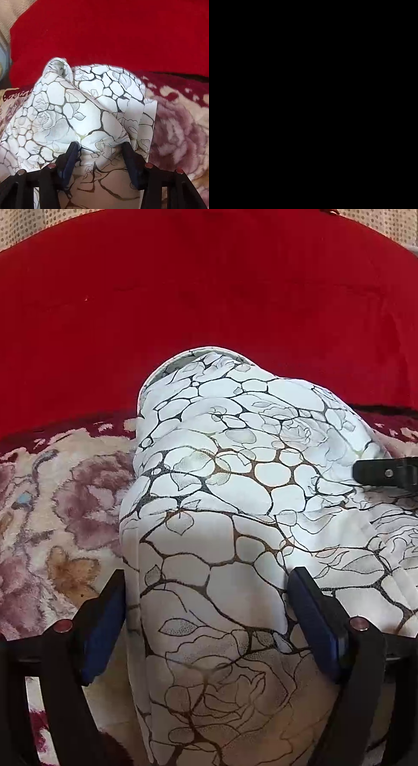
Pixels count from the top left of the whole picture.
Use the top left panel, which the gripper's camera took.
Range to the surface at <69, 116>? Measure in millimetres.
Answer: about 121 millimetres
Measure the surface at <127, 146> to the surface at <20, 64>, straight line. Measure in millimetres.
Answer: about 753 millimetres
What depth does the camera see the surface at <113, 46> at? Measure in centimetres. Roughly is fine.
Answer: about 32 centimetres
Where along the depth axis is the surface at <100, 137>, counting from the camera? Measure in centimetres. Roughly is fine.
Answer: about 11 centimetres
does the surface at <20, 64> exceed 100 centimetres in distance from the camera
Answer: no
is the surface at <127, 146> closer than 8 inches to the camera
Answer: yes
